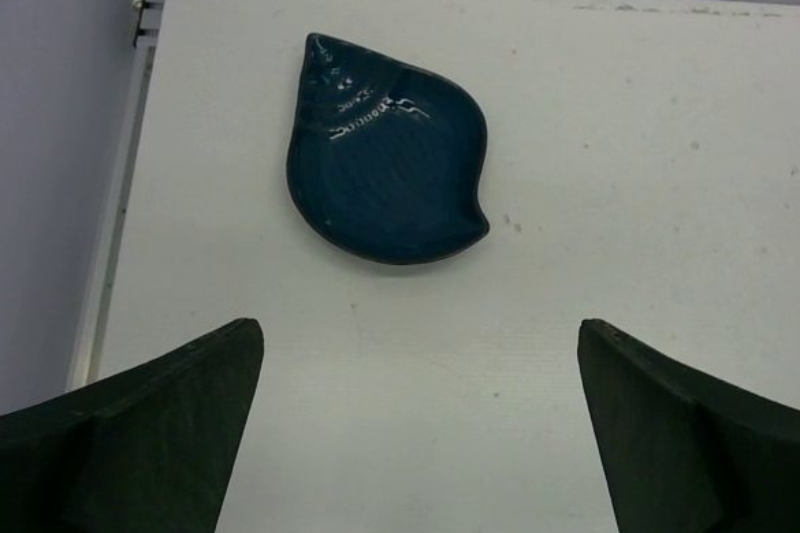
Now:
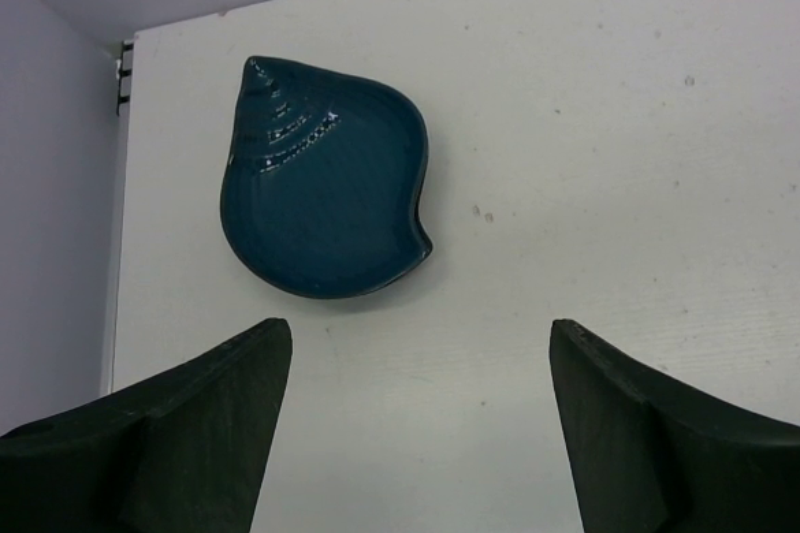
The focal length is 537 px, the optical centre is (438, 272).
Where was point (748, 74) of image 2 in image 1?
[740, 151]
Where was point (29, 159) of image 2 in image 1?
[51, 72]
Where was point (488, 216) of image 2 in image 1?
[517, 226]
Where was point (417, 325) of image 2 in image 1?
[442, 315]
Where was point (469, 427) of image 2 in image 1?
[481, 415]
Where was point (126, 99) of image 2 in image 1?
[147, 32]
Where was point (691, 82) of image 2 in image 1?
[696, 147]
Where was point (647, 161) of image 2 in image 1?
[656, 206]
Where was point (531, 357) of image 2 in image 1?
[543, 358]
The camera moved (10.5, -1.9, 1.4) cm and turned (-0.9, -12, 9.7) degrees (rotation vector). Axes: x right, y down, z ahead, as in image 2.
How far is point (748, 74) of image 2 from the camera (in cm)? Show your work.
Same point in image 1: (740, 151)
Lens distortion: small
Without the rotation = (740, 151) rotated by (0.9, 12, -9.7) degrees = (880, 55)
Parallax in x = 880 - 748 = 132 px
Pixels from centre = 880 - 438 = 442 px
Depth = (focal length * move right - pixels from centre * move ahead) / parallax = (537 * 10.5 - 442 * 1.4) / 132 = (5638.5 - 618.8) / 132 = 5019.7 / 132 = 38.0 cm
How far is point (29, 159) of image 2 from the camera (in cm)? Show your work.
Same point in image 1: (51, 72)
Lens distortion: small
Without the rotation = (51, 72) rotated by (0.9, 12, -9.7) degrees = (175, 138)
Parallax in x = 175 - 29 = 146 px
Pixels from centre = 175 - 438 = -263 px
Depth = (focal length * move right - pixels from centre * move ahead) / parallax = (537 * 10.5 - (-263) * 1.4) / 146 = (5638.5 - (-368.2)) / 146 = 6006.7 / 146 = 41.1 cm
